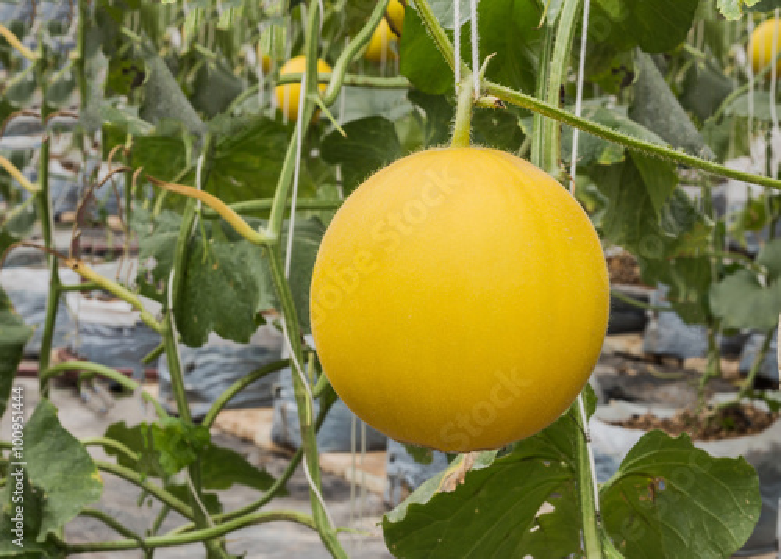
Seen from the camera, the green leaf at (221,291) lies at a depth of 45.4 in.
The real-world distance between the green leaf at (221,291) and the green stalk at (288,295) is approximately 6.9 in.
